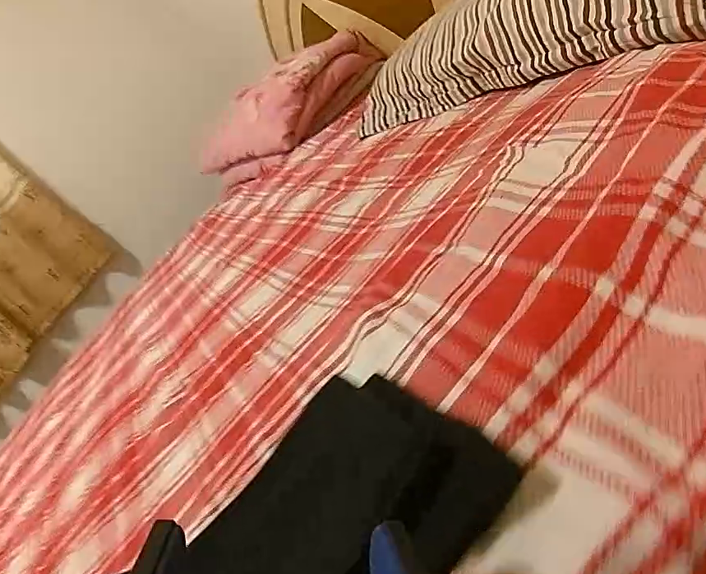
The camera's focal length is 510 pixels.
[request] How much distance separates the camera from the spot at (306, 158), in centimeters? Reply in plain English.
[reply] 96.9 cm, roughly.
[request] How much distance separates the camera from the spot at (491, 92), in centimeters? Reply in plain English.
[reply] 60.3 cm, roughly.
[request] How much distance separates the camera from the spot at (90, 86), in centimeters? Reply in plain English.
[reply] 199.8 cm, roughly.
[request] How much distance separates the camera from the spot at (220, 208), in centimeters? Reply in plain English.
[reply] 132.0 cm, roughly.
